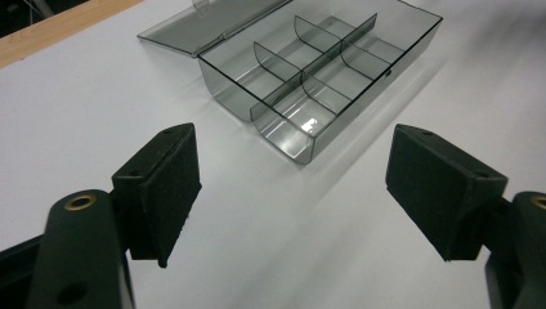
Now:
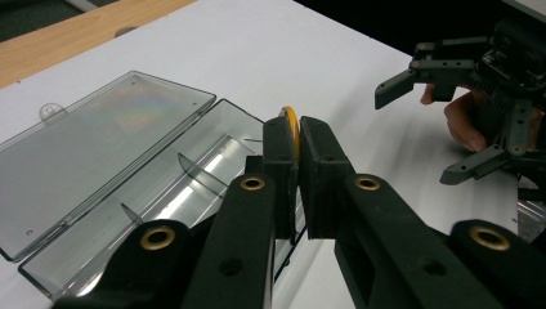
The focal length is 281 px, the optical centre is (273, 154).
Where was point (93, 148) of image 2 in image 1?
[228, 23]
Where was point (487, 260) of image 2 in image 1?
on the gripper
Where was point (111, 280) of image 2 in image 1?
on the gripper
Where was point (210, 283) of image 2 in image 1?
on the gripper
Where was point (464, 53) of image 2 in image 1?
out of view
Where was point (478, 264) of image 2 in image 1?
on the gripper
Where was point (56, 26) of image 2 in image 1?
out of view
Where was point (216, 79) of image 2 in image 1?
out of view
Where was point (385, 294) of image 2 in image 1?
on the gripper
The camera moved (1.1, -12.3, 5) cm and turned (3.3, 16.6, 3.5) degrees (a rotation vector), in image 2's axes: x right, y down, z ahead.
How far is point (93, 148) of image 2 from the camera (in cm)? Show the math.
Same point in image 1: (228, 23)
Lens distortion: small
Corrected for the turn = (228, 23) rotated by (-3.3, -16.6, -3.5) degrees = (132, 36)
Disparity in y = 36 - 148 = -112 px
Pixels from centre = 36 - 154 = -118 px
Depth = (focal length * move down - pixels from centre * move ahead) / disparity = (281 * (-12.3) - (-118) * 5) / (-112) = (-3456.3 - (-590)) / (-112) = -2866.3 / (-112) = 25.6 cm
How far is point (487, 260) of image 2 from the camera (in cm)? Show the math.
Same point in image 1: it moves with the camera, so can't triangulate
Depth ≈ 5.5 cm
